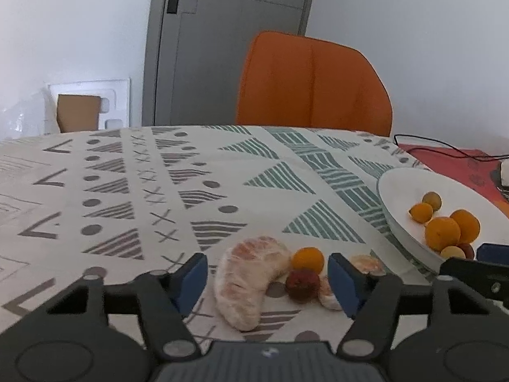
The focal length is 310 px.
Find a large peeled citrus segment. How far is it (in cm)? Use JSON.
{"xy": [249, 288], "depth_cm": 19.6}
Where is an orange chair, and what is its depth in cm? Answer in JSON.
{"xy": [314, 85], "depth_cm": 79.8}
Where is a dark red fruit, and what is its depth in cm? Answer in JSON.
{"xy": [301, 284], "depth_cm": 20.3}
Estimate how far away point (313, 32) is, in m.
1.55
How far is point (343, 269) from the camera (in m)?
0.12
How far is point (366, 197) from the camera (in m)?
0.36
